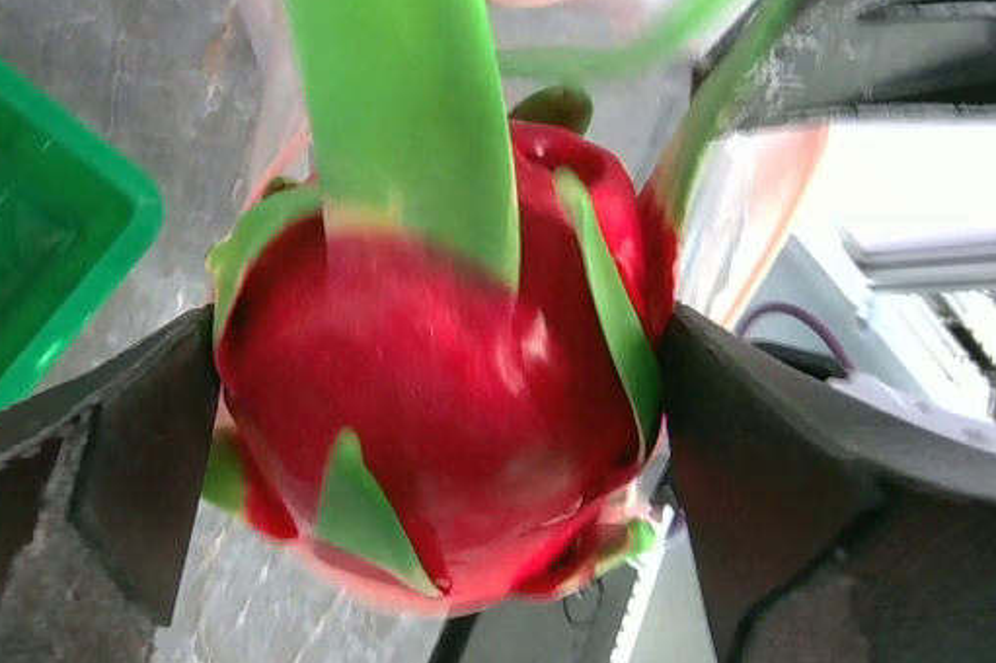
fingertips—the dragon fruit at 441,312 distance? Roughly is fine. Approximately 4 cm.
